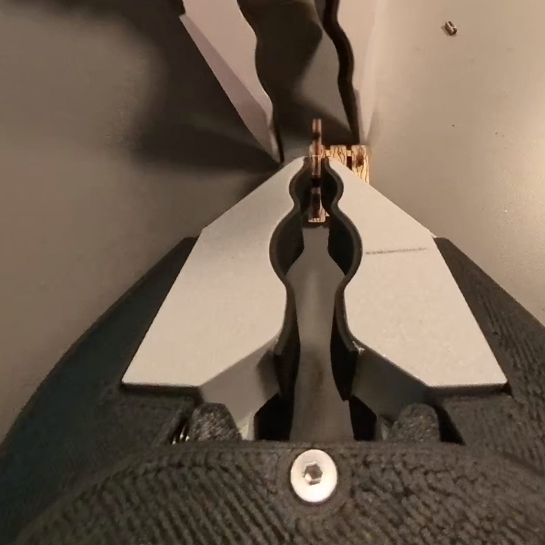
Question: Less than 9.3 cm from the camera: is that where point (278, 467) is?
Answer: yep

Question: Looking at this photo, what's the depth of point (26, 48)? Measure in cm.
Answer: ~19.0 cm

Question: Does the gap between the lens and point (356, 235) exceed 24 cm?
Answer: nope

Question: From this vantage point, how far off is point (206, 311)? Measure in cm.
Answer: ~8.2 cm

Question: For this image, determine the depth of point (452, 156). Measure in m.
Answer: ~0.158 m

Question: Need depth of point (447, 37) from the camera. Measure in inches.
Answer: ~6.7 in

